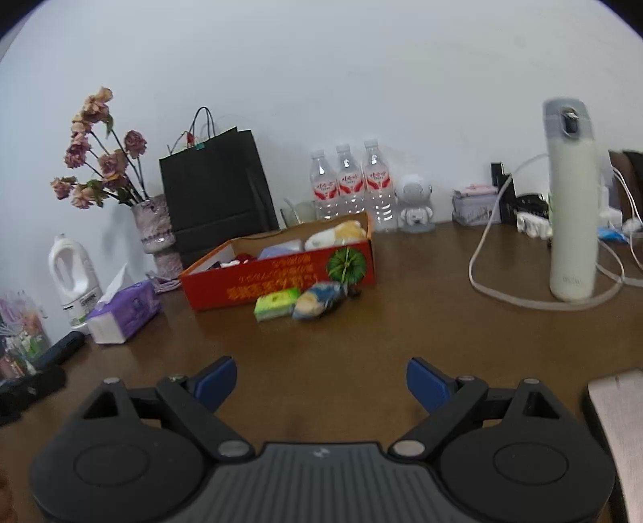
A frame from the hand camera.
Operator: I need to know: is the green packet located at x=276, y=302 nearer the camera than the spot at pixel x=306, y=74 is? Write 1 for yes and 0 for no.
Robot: 1
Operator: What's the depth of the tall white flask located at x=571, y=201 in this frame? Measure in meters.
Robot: Around 0.221 meters.
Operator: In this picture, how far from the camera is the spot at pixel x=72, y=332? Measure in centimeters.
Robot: That's 48.1 centimeters.
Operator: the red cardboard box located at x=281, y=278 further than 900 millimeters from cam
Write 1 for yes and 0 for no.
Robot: 0
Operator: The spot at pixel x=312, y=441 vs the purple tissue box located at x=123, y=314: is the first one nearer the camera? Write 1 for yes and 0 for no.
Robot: 1
